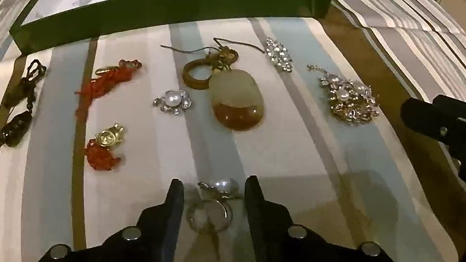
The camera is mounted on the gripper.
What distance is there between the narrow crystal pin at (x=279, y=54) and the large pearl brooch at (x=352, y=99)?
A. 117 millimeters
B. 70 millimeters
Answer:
B
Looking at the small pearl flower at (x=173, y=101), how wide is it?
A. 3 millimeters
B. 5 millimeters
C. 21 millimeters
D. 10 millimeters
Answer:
C
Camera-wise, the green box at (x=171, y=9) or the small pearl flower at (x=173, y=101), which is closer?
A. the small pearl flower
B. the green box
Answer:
A
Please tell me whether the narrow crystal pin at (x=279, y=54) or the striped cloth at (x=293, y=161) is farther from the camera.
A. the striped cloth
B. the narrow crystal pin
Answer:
B
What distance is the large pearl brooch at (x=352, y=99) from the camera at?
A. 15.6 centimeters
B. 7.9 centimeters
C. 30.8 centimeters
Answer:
A
